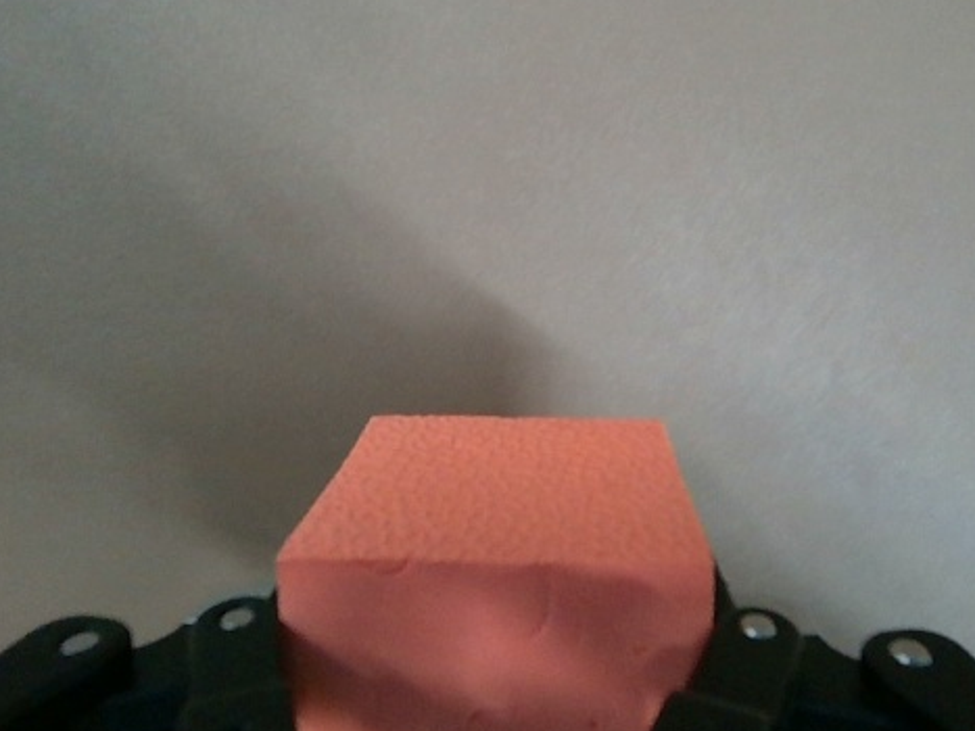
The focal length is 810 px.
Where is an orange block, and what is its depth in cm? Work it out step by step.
Pixel: (497, 581)
Opposite edges: (278, 587), (712, 587)
Size in pixels = 712 - 278 = 434 px
Actual size ≈ 5.7 cm
Depth = focal length · actual size / size in pixels = 810 · 5.7 / 434 = 10.6 cm
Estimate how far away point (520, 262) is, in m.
0.202
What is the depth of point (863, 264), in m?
0.213
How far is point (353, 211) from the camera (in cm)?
19.5
